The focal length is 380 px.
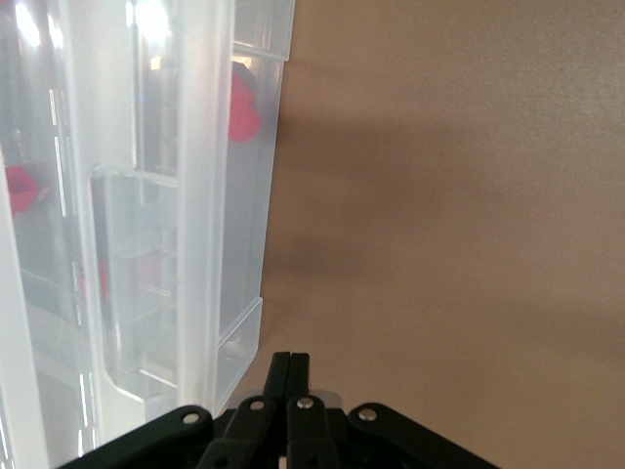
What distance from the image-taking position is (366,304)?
288 millimetres

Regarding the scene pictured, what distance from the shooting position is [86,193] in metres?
0.238

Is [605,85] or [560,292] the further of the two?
[560,292]

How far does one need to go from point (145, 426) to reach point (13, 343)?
132 millimetres

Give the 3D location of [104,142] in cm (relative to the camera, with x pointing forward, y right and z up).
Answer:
(22.9, -12.9, 5.7)

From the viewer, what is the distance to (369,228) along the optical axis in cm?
27.0

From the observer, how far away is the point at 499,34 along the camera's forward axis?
0.212m

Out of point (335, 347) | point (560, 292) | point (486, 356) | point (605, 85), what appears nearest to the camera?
point (605, 85)

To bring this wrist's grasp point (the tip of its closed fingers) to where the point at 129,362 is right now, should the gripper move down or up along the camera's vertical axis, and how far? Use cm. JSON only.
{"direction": "down", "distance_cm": 2.3}

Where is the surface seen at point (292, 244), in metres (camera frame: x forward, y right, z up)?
(0.294, -0.017, -0.007)

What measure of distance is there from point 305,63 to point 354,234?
0.398 feet

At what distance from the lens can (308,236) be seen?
288 mm

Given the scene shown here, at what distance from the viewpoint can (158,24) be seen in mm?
192

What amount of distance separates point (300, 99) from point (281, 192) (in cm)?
6.8

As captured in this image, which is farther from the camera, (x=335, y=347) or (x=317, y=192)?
(x=335, y=347)

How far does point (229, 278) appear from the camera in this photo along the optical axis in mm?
266

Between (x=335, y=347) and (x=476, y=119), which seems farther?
(x=335, y=347)

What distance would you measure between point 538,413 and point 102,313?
0.313 meters

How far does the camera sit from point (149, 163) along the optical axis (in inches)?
8.82

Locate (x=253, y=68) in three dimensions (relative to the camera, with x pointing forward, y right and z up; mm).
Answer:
(226, -37, 101)

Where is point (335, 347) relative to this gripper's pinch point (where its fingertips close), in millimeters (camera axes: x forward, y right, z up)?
(144, 27, -31)

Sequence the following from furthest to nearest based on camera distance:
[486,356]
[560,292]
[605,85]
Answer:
[486,356], [560,292], [605,85]

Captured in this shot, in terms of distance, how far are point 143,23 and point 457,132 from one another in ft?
0.618

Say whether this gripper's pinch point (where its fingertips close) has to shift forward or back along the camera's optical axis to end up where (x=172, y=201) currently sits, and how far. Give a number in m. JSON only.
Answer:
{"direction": "forward", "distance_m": 0.052}

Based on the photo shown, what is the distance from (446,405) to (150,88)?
0.299m

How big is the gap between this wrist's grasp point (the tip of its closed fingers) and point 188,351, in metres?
0.046

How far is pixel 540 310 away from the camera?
249 mm
